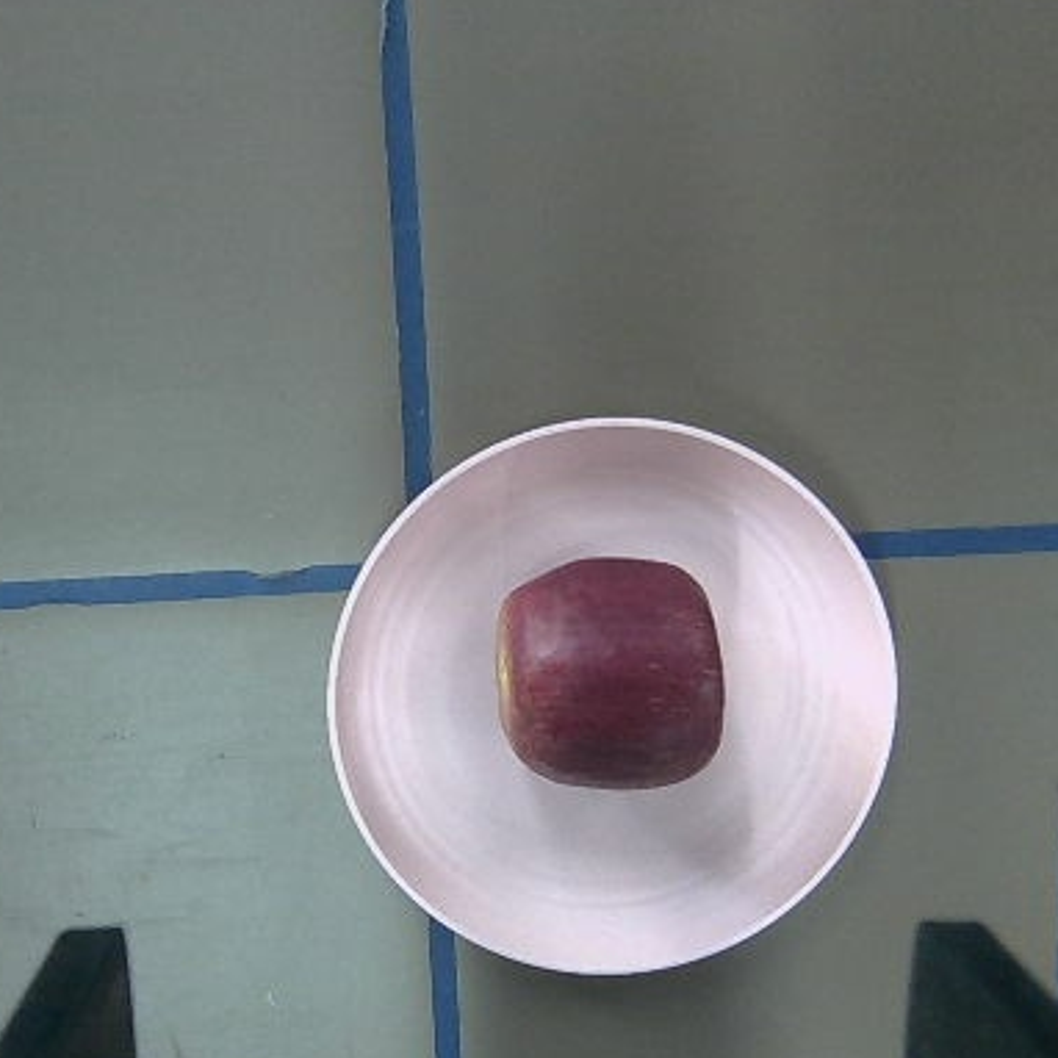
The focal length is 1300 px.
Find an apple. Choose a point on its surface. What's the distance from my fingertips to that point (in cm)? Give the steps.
Where the fingertips would meet: pixel (517, 960), depth ≈ 15.9 cm
Apple: pixel (607, 657), depth ≈ 39.2 cm
Forward = object depth − fingertip depth = 39.2 − 15.9 = 23.3 cm
Right of the fingertips ≈ 4.4 cm
Down from the fingertips ≈ -3.5 cm
Distance = √(forward² + right² + down²) = √(23.3² + 4.4² + (-3.5)²) = 24.0 cm
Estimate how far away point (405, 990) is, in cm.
50.0
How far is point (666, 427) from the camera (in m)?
0.44
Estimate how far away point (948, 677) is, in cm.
47.7
